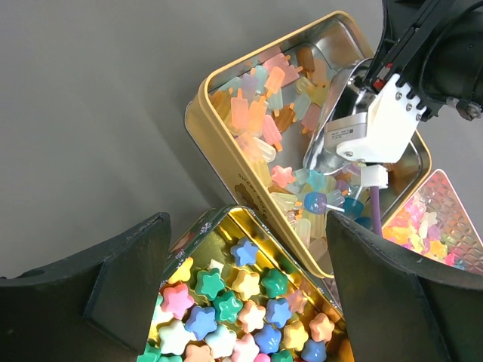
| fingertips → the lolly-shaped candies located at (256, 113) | 144 millimetres |
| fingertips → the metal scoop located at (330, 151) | 134 millimetres |
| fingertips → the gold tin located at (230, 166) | 85 millimetres |
